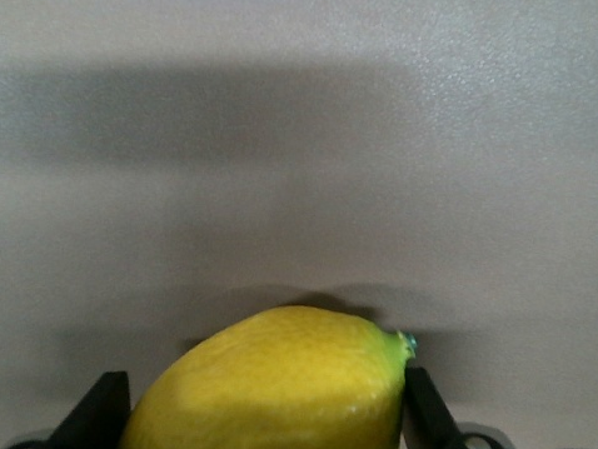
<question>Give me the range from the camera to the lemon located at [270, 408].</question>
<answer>0.116 meters</answer>
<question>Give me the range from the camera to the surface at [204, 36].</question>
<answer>0.136 meters</answer>
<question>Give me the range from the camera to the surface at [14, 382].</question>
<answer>0.171 meters</answer>
